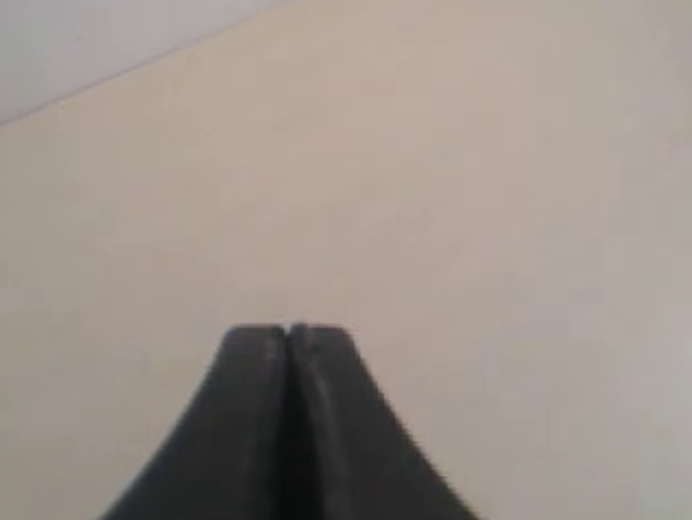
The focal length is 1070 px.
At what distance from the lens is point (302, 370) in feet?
0.344

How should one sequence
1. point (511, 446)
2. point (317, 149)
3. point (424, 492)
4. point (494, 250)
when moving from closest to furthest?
point (424, 492) → point (511, 446) → point (494, 250) → point (317, 149)

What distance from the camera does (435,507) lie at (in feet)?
0.277

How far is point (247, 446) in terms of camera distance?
0.299 feet

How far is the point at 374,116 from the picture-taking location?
0.756 metres

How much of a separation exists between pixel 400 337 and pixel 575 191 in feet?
0.585

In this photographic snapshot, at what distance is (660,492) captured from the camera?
0.514 metres

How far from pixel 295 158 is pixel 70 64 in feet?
0.626

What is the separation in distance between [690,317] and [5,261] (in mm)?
388

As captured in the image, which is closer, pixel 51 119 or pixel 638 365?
pixel 638 365

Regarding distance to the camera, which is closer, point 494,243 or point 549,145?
point 494,243

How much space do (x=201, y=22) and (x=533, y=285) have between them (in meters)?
0.373

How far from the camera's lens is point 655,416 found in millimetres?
549

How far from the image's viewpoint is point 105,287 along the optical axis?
0.615 metres

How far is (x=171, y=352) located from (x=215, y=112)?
241 mm

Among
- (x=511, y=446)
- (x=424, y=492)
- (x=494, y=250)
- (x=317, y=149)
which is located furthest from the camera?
(x=317, y=149)

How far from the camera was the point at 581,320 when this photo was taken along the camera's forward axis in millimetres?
600

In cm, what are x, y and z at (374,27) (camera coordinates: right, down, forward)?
(2.4, -19.0, 86.5)

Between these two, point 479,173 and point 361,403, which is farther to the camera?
point 479,173

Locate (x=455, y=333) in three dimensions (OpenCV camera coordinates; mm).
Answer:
(58, 38, 589)

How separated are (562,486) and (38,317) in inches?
11.31

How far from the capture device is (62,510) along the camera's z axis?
1.638ft

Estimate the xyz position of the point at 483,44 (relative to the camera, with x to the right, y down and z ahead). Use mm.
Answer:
(109, -170, 842)
